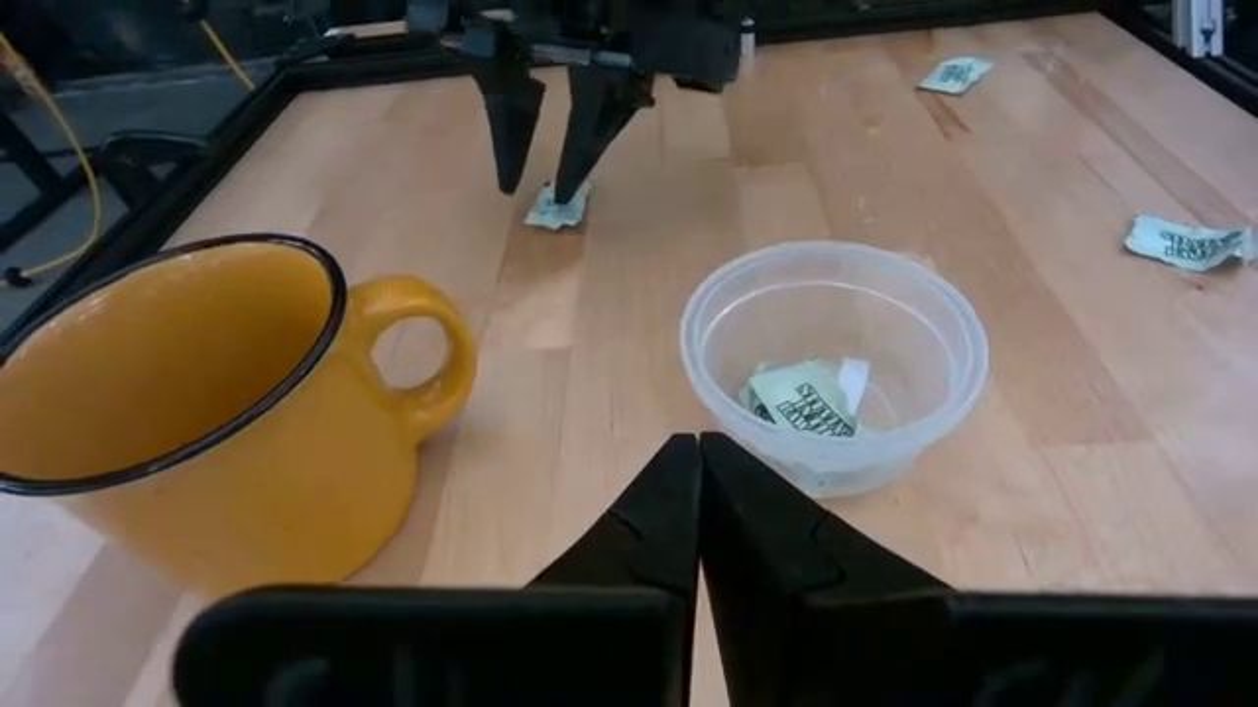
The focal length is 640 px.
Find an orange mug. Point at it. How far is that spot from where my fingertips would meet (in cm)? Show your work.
Where the fingertips would meet: pixel (693, 471), depth ≈ 11.0 cm
Orange mug: pixel (193, 332), depth ≈ 24.3 cm
Forward = object depth - fingertip depth = 24.3 - 11.0 = 13.3 cm
Right of the fingertips ≈ -18.0 cm
Down from the fingertips ≈ -2.9 cm
Distance = sqrt(forward^2 + right^2 + down^2) = sqrt(13.3^2 + (-18.0)^2 + (-2.9)^2) = 22.6 cm
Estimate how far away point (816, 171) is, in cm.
40.9
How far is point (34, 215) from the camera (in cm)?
236.6
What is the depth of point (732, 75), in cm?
33.4
